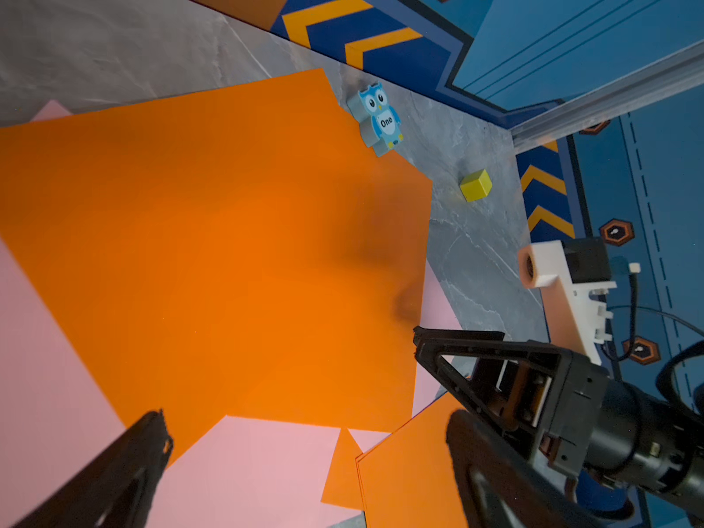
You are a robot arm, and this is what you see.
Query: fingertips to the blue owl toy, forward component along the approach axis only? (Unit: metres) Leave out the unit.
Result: 0.298
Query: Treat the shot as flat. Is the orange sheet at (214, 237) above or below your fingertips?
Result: above
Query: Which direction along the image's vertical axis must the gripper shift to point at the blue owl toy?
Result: up
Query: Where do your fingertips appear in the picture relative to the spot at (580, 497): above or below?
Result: above
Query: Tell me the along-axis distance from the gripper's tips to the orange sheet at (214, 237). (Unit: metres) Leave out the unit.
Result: 0.147
